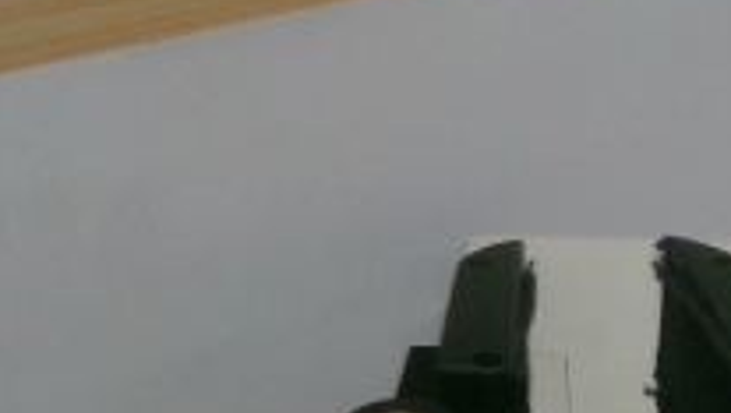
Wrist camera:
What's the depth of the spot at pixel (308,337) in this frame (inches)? 7.7in
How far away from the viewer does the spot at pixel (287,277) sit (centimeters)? 21.0cm
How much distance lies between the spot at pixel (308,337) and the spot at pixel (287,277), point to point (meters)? 0.021m
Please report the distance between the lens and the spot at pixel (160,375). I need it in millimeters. 193mm
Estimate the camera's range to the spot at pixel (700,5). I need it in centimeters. 27.9cm
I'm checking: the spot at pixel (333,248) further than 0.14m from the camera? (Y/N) Y
